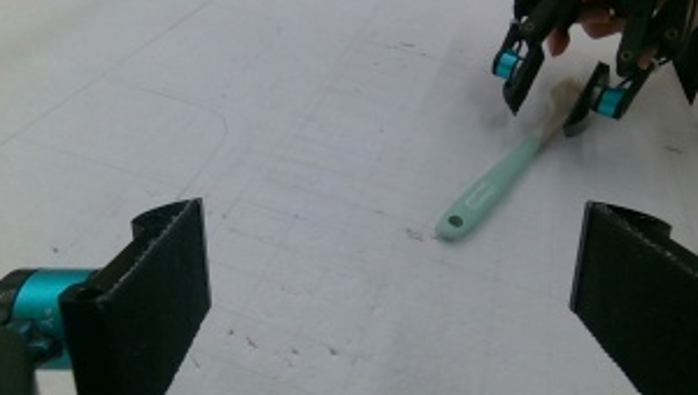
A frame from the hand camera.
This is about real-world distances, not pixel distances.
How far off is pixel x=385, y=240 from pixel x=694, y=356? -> Somewhere around 16.8 centimeters.
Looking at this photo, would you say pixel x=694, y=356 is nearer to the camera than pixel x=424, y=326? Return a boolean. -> True
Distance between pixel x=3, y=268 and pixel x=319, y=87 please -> Roughly 20.5 centimeters in a straight line.
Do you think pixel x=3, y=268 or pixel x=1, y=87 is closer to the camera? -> That's pixel x=3, y=268.
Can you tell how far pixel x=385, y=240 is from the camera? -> That's 23.6 centimeters.
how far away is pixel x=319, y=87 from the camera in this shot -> 33.1 centimeters from the camera.
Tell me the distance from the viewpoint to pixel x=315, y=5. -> The depth is 42.7 centimeters.
